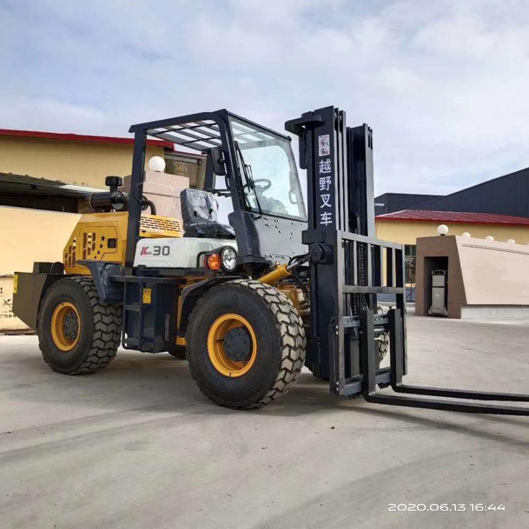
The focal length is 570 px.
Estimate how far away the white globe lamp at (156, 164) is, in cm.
814.8
